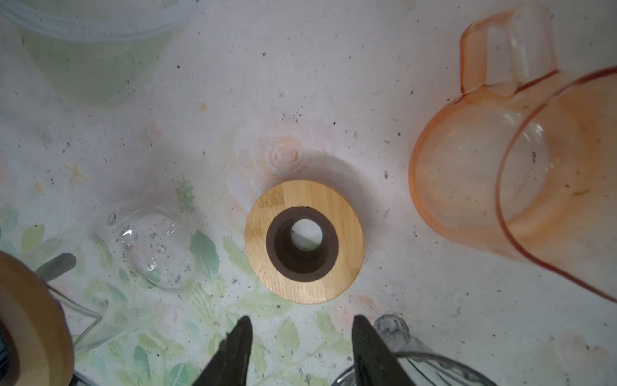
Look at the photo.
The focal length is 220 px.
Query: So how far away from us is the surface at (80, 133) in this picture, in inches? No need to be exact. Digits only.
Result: 9
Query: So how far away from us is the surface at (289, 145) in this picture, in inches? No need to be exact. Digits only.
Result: 7
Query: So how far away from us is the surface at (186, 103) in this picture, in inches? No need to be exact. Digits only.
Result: 8
